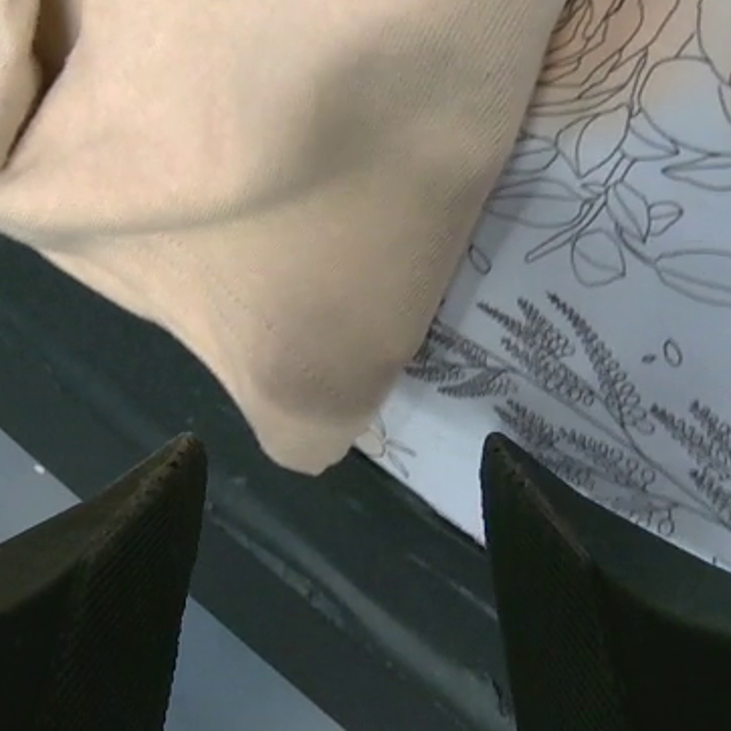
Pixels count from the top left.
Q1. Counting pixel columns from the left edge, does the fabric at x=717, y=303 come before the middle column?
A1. no

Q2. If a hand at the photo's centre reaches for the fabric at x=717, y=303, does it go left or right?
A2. right

